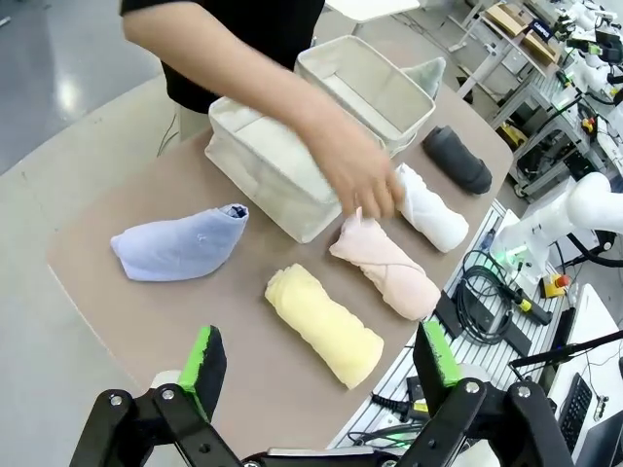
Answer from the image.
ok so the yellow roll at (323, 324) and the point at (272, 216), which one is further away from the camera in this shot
point at (272, 216)
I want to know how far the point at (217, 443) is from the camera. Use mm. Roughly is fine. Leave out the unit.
77
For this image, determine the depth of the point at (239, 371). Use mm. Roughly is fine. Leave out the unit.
531
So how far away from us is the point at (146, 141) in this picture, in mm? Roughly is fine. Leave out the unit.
1605
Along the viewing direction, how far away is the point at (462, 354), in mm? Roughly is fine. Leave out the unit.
831
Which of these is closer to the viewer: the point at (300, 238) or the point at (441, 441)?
point at (441, 441)
